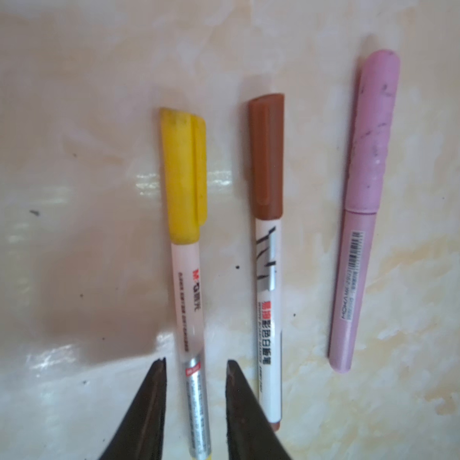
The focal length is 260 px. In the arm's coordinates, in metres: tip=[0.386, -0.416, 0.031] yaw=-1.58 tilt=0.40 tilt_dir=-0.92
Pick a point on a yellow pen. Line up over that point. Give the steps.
Yellow pen: pixel (181, 127)
Going straight down, the gripper lands at: (187, 360)
Error right in the image: about -0.002 m
Error up in the image: about 0.081 m
Image right, in the arm's axes = (cos(yaw), sin(yaw)) = (cos(-1.58), sin(-1.58)) = (-0.009, -1.000)
Image up, in the arm's axes = (-sin(yaw), cos(yaw)) = (1.000, -0.009)
Move = error right * image right + error up * image up = -0.002 * (-0.009, -1.000) + 0.081 * (1.000, -0.009) = (0.081, 0.001) m
Goal = tip + move = (0.386, -0.416) + (0.081, 0.001) = (0.467, -0.415) m
Length of the move = sqrt(0.081^2 + 0.001^2) = 0.081 m
Already lined up (within 0.02 m)? 0.081 >= 0.02, so no
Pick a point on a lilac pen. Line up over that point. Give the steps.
Lilac pen: pixel (381, 69)
Going straight down, the gripper lands at: (187, 360)
Error right in the image: about 0.077 m
Error up in the image: about 0.103 m
Image right, in the arm's axes = (cos(yaw), sin(yaw)) = (cos(-1.58), sin(-1.58)) = (-0.009, -1.000)
Image up, in the arm's axes = (-sin(yaw), cos(yaw)) = (1.000, -0.009)
Move = error right * image right + error up * image up = 0.077 * (-0.009, -1.000) + 0.103 * (1.000, -0.009) = (0.102, -0.078) m
Goal = tip + move = (0.386, -0.416) + (0.102, -0.078) = (0.488, -0.494) m
Length of the move = sqrt(0.102^2 + (-0.078)^2) = 0.128 m
Already lined up (within 0.02 m)? 0.128 >= 0.02, so no
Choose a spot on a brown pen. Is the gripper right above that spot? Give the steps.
Brown pen: pixel (268, 106)
Going straight down, the gripper lands at: (187, 360)
Error right in the image: about 0.029 m
Error up in the image: about 0.088 m
Image right, in the arm's axes = (cos(yaw), sin(yaw)) = (cos(-1.58), sin(-1.58)) = (-0.009, -1.000)
Image up, in the arm's axes = (-sin(yaw), cos(yaw)) = (1.000, -0.009)
Move = error right * image right + error up * image up = 0.029 * (-0.009, -1.000) + 0.088 * (1.000, -0.009) = (0.088, -0.030) m
Goal = tip + move = (0.386, -0.416) + (0.088, -0.030) = (0.474, -0.446) m
Length of the move = sqrt(0.088^2 + (-0.030)^2) = 0.093 m
Lined up (within 0.02 m)? 0.093 >= 0.02, so no
